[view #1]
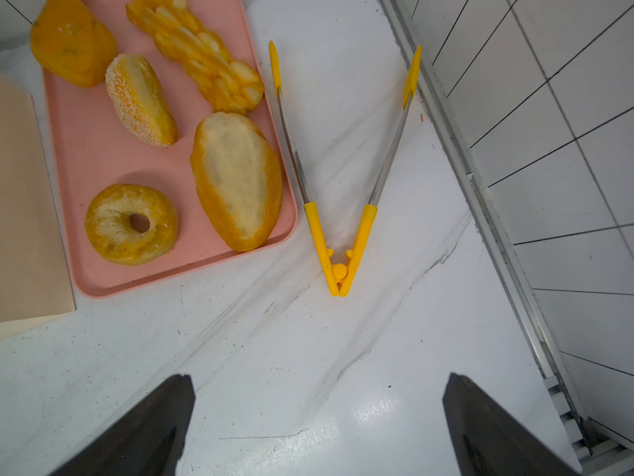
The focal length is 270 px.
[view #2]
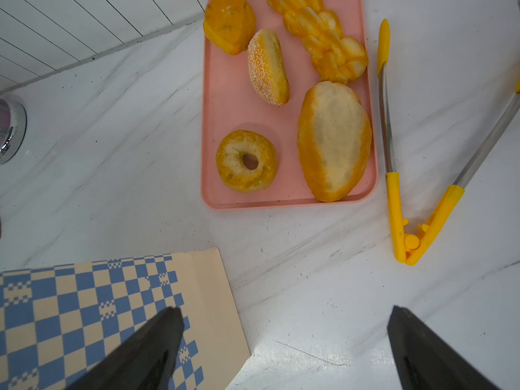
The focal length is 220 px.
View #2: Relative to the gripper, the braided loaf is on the right.
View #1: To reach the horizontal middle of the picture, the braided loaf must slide right.
